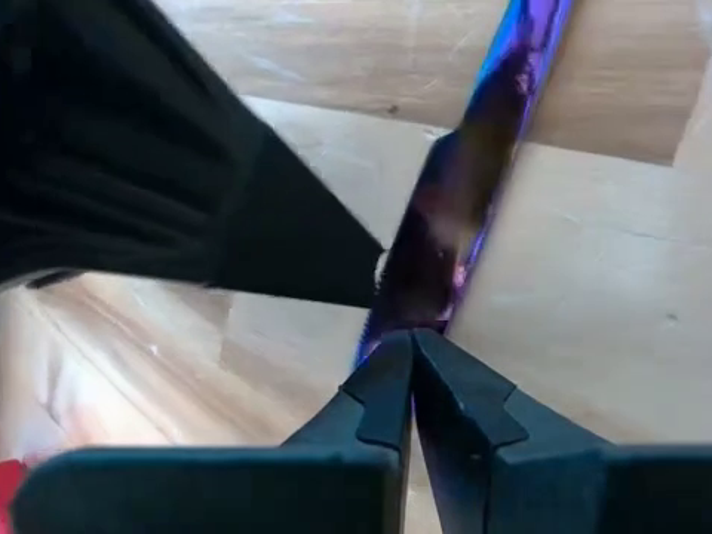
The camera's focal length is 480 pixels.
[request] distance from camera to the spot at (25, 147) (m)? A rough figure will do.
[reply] 0.08
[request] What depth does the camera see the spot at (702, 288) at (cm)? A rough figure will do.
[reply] 8
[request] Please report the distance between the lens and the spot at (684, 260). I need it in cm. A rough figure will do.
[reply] 8
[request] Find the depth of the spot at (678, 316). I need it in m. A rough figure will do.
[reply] 0.08
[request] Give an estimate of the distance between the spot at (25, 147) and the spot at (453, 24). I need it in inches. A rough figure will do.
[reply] 4
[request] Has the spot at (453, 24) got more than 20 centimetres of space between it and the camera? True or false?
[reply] False
